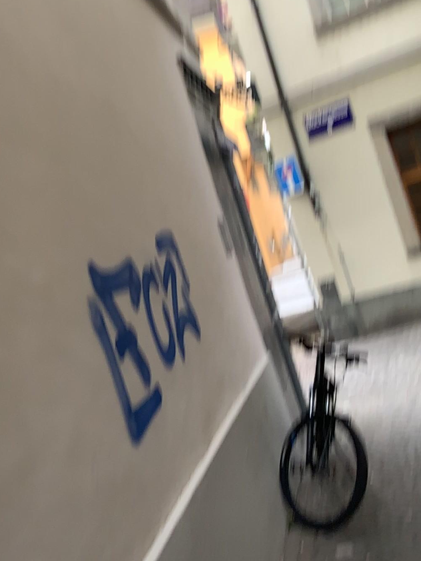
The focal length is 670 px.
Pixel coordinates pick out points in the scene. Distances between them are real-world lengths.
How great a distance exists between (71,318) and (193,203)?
240 cm

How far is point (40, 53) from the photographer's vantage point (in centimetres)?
230

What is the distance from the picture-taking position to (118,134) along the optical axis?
10.0ft

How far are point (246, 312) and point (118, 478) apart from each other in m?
3.05

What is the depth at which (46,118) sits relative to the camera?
7.18 feet

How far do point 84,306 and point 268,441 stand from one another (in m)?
2.46

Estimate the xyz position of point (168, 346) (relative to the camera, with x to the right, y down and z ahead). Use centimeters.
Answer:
(-18, 28, 285)

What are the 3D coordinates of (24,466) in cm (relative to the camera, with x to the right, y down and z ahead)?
(-40, 40, 145)

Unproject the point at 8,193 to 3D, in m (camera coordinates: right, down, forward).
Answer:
(-0.54, -0.23, 1.76)

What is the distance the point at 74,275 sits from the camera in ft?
6.74

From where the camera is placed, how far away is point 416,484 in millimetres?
4087

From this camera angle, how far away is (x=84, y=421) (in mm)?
1803

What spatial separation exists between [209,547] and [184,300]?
1.31 meters

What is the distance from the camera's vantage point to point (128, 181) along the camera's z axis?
2996 mm

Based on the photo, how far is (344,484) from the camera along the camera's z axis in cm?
425

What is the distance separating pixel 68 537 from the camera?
154cm

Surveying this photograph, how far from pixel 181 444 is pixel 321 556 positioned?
127 cm
